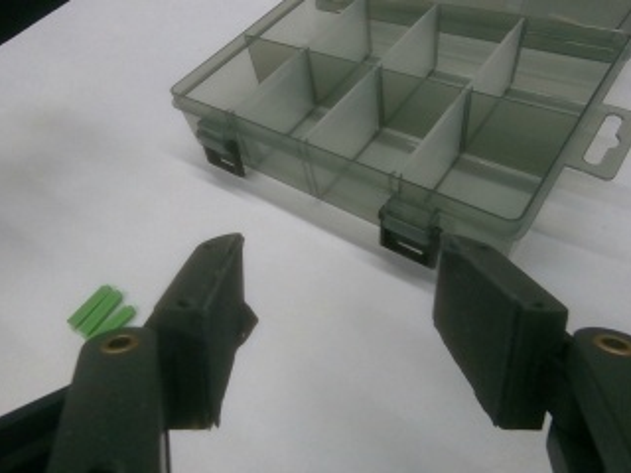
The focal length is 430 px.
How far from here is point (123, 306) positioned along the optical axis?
0.21 meters

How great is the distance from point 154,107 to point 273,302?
19.4cm

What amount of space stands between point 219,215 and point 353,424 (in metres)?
0.13

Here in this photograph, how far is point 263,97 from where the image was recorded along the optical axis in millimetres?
231

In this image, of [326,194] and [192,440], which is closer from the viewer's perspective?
[192,440]

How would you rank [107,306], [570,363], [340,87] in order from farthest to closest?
[340,87] → [107,306] → [570,363]

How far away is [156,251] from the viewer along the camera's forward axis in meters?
0.23

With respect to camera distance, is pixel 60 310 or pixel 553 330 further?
pixel 60 310

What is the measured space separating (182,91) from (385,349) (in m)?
0.18

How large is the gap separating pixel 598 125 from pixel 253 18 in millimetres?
287

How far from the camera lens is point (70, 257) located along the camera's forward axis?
0.24 metres

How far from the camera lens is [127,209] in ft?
0.82

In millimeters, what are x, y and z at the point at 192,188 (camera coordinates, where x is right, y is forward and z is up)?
(-73, 252, 29)

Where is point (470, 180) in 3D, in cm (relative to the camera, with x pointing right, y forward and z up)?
(7.8, 21.8, 2.8)

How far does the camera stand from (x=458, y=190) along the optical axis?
21.6 centimetres

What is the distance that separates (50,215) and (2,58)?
9.93 inches

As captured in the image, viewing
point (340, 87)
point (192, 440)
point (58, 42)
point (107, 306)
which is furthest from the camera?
point (58, 42)

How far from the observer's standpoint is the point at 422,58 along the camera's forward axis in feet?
0.84

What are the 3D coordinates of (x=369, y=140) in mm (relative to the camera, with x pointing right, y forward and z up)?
(31, 245, 54)

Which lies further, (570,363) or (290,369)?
(290,369)

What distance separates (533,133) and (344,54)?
0.13 m

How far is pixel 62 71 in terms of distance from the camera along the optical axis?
1.202 ft

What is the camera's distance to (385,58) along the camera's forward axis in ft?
0.73
